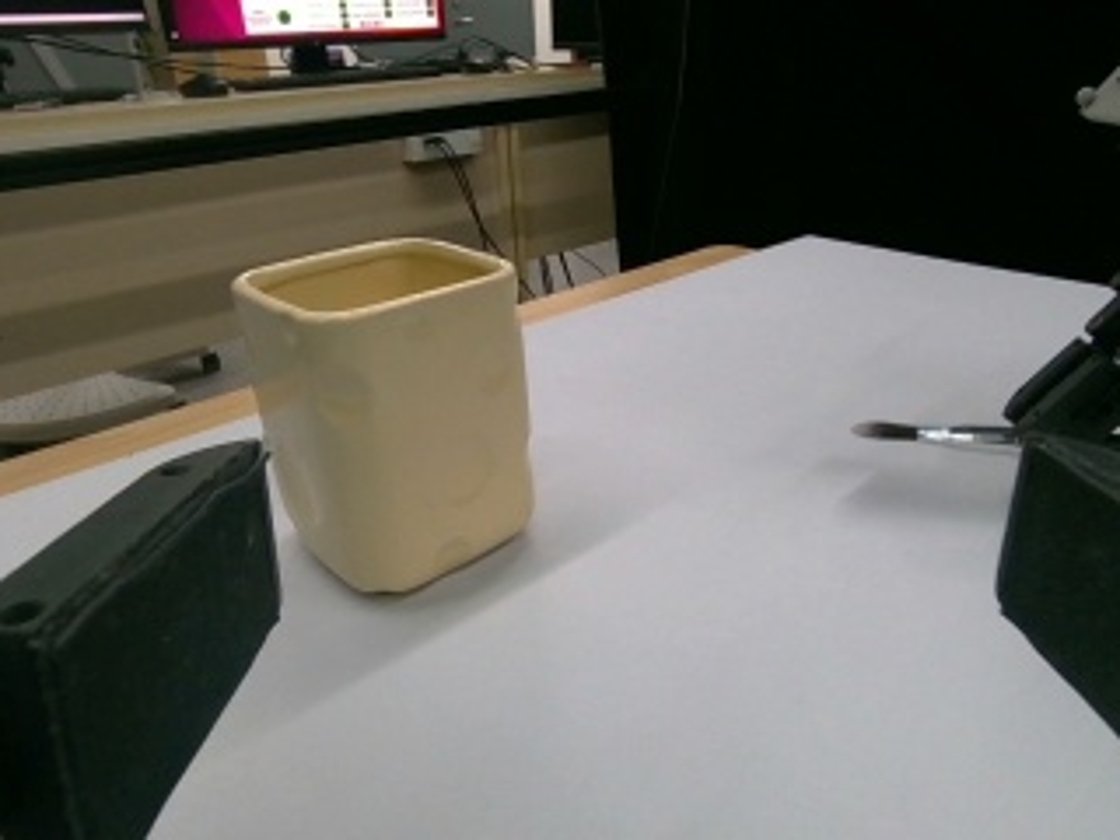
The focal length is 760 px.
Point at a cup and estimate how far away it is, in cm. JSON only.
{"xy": [379, 323], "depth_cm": 22.6}
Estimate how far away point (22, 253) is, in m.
1.20
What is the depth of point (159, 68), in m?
1.76
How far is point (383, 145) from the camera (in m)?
1.50
